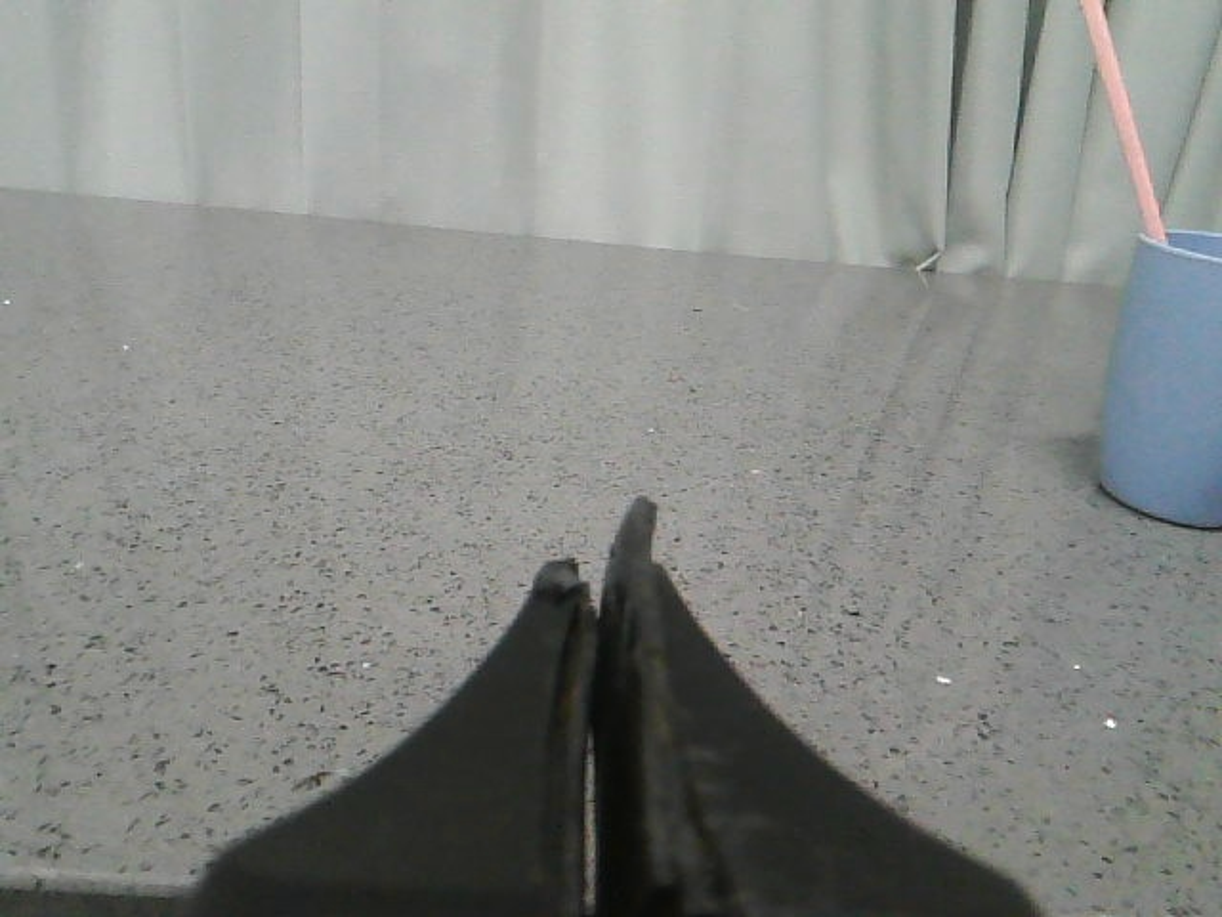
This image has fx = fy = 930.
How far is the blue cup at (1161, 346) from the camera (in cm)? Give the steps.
Physical size ≈ 10.8 cm
Edge pixels: (1161, 243), (1161, 518)
Size in pixels = 518 - 243 = 275 px
Distance from the camera = focal length × physical size / size in pixels = 930 × 10.8 / 275 = 36.5 cm
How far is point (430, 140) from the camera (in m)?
0.746
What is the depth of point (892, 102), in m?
0.740
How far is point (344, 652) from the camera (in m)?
0.254
